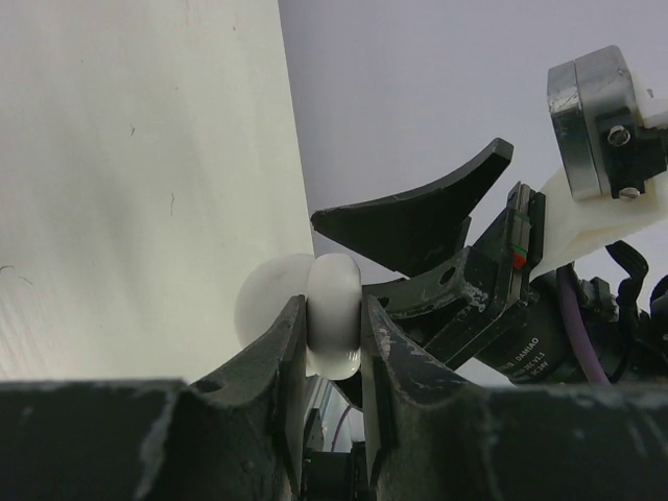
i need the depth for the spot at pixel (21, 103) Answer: About 7.3 in
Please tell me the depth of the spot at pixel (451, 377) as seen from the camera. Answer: About 3.1 in
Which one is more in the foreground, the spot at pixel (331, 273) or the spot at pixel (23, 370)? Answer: The spot at pixel (331, 273)
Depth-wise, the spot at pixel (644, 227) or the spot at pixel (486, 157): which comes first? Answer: The spot at pixel (644, 227)
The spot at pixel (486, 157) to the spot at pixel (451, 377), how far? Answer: About 5.9 in
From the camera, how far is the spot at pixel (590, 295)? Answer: About 7.0 in
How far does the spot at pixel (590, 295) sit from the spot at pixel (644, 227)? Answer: About 2.3 in
